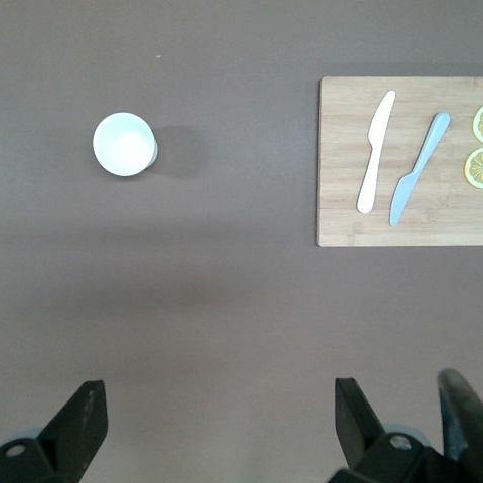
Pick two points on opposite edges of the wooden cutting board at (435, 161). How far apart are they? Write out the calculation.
Physical size ≈ 23.8 cm
Endpoints: (435, 77), (435, 245)
Size in pixels = 245 − 77 = 168 px
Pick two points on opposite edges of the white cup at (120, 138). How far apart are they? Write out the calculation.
Physical size ≈ 8.6 cm
Endpoints: (109, 115), (138, 173)
Size in pixels = √((138 − 109)² + (173 − 115)²) = 65 px
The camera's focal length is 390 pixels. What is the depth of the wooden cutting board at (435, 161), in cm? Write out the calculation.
Distance = focal length × physical size / size in pixels = 390 × 23.8 / 168 = 55.2 cm
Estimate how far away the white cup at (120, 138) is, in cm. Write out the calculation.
Distance = focal length × physical size / size in pixels = 390 × 8.6 / 65 = 51.6 cm
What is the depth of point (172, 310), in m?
0.600
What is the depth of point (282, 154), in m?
0.567
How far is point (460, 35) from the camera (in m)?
0.545
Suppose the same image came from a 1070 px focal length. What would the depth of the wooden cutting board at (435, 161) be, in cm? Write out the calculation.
Distance = focal length × physical size / size in pixels = 1070 × 23.8 / 168 = 151.6 cm
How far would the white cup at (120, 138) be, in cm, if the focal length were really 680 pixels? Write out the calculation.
Distance = focal length × physical size / size in pixels = 680 × 8.6 / 65 = 90.0 cm
